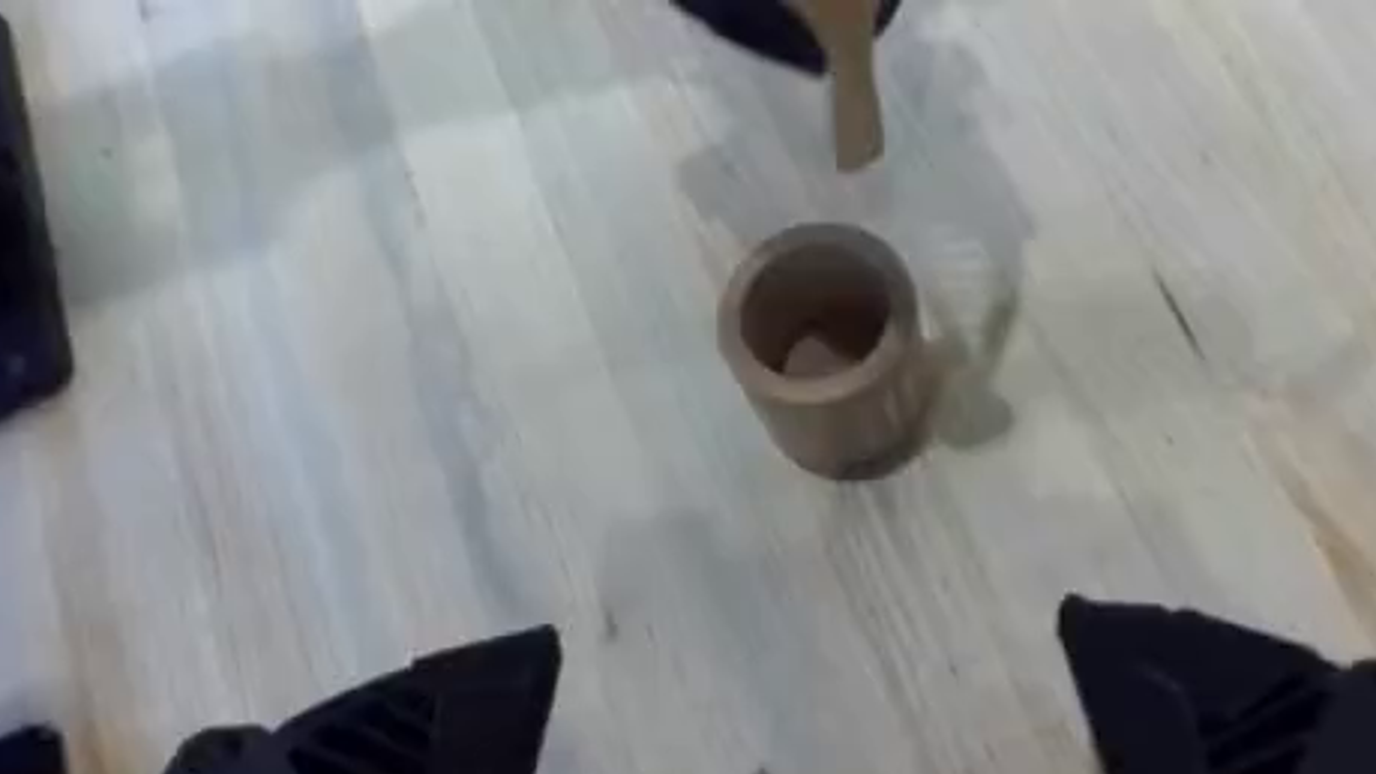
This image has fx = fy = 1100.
To pick up the tan-brown container at x=858, y=430, how wide is it across, in cm? Number only. -> 5.6
Estimate the actual length of the tan-brown container at x=858, y=430. I need it in cm. Number only. -> 7.9
